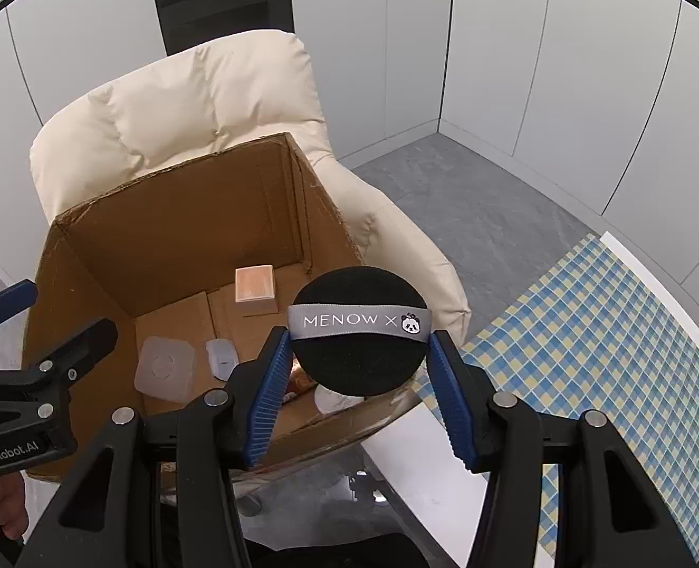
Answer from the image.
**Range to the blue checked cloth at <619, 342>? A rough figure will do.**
331 millimeters

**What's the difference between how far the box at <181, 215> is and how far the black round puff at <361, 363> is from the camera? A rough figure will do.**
212 millimeters

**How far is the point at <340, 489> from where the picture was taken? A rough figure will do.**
641 millimeters

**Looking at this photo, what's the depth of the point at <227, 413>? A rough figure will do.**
73 millimeters

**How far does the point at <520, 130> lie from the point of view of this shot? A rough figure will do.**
1084 millimeters

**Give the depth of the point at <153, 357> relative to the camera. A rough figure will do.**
357 millimeters

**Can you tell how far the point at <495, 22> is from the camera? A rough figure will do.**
842 millimeters

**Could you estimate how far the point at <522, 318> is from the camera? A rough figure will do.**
368 millimeters

